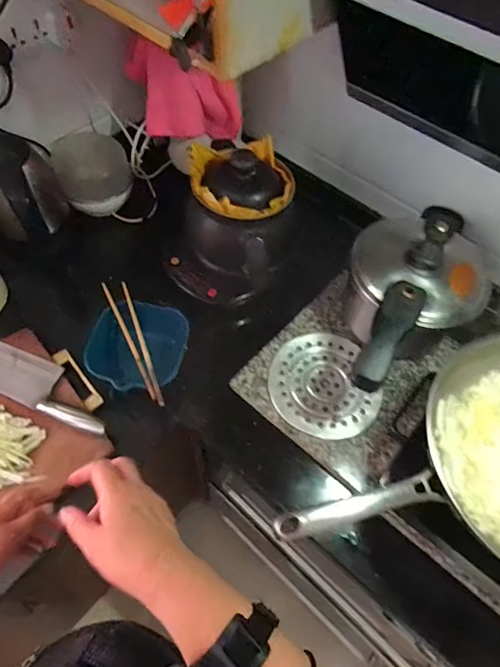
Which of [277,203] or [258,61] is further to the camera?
[277,203]

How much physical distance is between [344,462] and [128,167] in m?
0.696

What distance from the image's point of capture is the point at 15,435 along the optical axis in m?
0.629

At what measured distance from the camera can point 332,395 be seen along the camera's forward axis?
2.382ft

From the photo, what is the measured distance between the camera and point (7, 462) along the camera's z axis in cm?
61.8

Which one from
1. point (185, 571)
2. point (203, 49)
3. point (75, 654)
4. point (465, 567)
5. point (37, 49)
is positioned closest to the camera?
point (185, 571)

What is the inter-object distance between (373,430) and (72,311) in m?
0.609

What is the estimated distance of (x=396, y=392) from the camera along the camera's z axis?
74.0 cm

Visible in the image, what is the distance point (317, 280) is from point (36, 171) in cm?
53.6

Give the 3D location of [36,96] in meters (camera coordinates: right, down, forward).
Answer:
(-0.381, -0.423, 0.777)

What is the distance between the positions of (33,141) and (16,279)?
0.270 metres

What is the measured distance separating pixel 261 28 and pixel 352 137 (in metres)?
0.369

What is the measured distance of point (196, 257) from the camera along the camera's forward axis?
2.626 feet

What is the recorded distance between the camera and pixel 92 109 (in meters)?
0.889

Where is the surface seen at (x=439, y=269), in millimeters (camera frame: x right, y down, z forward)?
(299, -100, 687)

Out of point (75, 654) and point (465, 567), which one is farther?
point (465, 567)

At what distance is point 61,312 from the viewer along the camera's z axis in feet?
2.799

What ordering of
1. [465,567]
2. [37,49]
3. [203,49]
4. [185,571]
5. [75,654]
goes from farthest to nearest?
1. [37,49]
2. [465,567]
3. [203,49]
4. [75,654]
5. [185,571]

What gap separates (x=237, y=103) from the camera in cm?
82.0

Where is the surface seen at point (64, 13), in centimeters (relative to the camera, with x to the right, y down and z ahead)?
(-30.6, -52.7, 71.7)

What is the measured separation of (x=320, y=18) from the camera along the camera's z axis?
0.579 m

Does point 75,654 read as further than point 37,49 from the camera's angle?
No

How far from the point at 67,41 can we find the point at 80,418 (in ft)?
2.116
